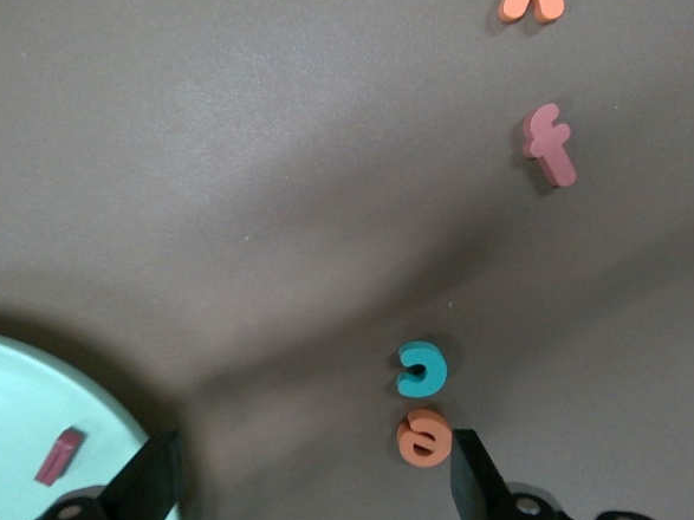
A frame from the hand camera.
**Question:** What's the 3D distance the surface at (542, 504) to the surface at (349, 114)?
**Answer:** 0.14 m

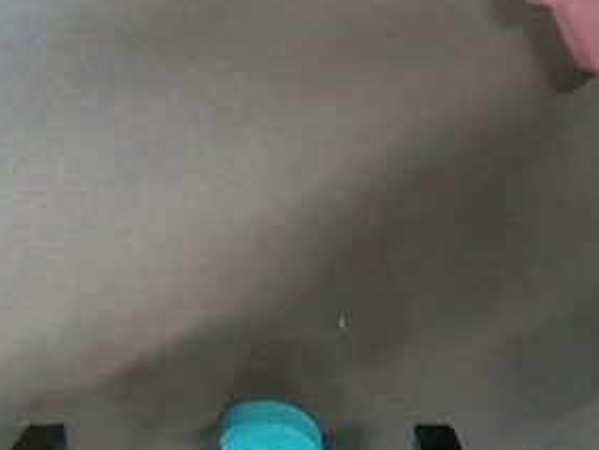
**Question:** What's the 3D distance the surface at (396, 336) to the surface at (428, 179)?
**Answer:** 0.03 m

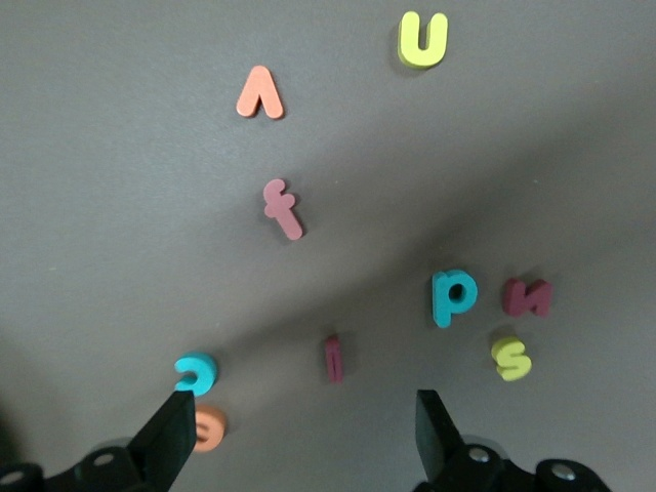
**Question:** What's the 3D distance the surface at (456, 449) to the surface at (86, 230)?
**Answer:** 0.20 m

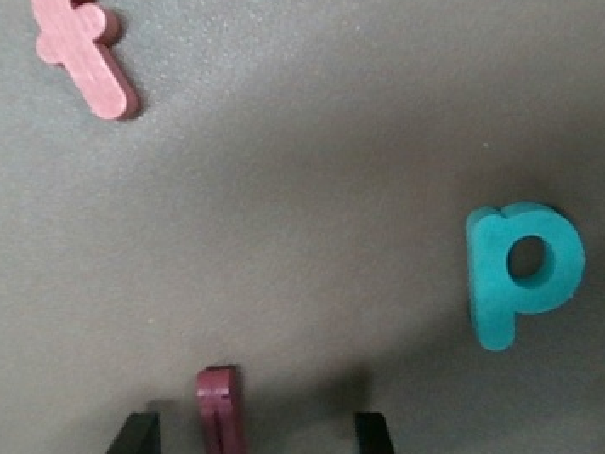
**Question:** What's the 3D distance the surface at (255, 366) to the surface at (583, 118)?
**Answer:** 0.09 m

